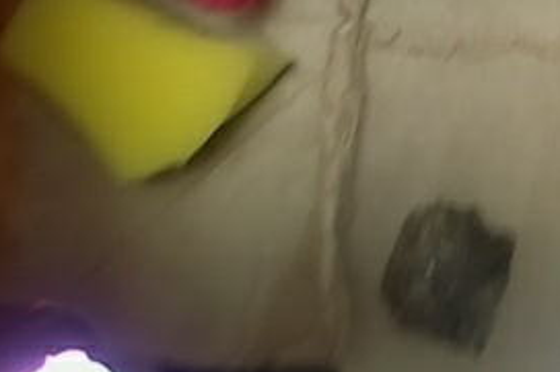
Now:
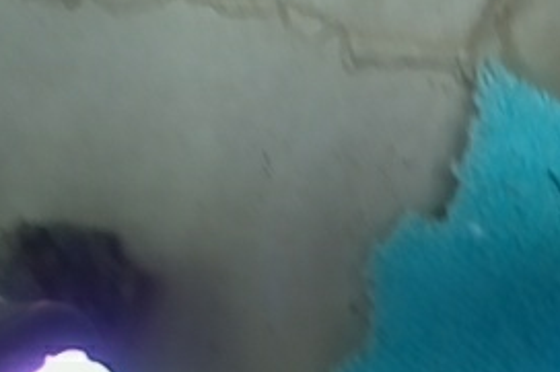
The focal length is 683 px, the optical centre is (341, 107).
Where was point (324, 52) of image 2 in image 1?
out of view
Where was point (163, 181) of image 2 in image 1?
[512, 170]
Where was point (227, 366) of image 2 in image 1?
[559, 293]
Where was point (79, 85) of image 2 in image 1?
[456, 109]
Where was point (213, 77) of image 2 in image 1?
[539, 99]
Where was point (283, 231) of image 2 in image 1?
out of view
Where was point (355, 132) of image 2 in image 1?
out of view
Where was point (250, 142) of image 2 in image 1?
out of view
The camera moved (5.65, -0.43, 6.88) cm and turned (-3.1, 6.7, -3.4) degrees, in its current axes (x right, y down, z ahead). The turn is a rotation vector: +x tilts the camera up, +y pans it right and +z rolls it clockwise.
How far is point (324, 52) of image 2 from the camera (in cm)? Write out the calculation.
Match in image 1: out of view, so can't triangulate
Estimated depth ≈ 12.7 cm
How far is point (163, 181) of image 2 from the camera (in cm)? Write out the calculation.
Match in image 1: (512, 170)
Lens distortion: small
With the camera's turn undone = (512, 170) rotated by (3.1, -6.7, 3.4) degrees = (426, 139)
Shift in x = 426 - 163 = 263 px
Pixels from centre = 426 - 341 = 85 px
Depth = (focal length × move right - pixels from centre × move ahead) / shift = (683 × 5.65 - 85 × 6.88) / 263 = (3858.95 - 584.8) / 263 = 3274.15 / 263 = 12.4 cm
